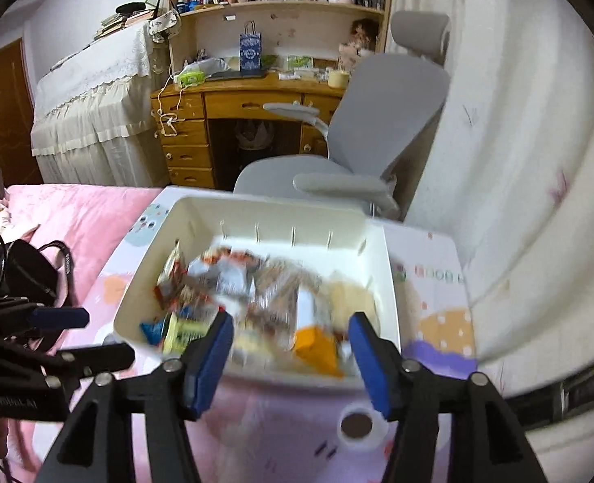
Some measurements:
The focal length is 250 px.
the point at column 427, row 175 vs the grey office chair seen at column 371, row 134 nearer - The point at column 427, row 175.
distance from the point at column 347, row 140 to the wooden desk seen at column 225, row 106 - 25.8 inches.
white bin pixel - column 388, row 281
